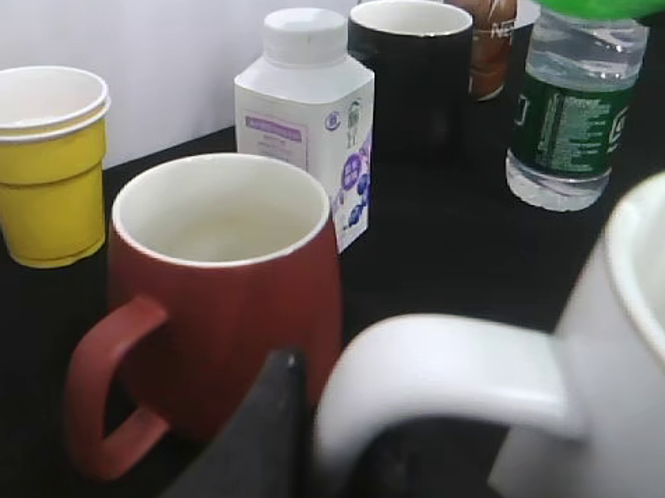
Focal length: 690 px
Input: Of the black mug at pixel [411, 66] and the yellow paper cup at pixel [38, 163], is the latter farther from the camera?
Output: no
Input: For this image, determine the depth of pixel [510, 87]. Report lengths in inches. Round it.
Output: approx. 22 in
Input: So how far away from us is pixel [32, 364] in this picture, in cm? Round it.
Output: approx. 28 cm
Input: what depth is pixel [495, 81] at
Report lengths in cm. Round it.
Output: approx. 53 cm
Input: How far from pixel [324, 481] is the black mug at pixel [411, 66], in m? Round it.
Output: approx. 0.36 m
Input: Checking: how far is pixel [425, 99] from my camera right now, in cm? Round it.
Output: approx. 43 cm
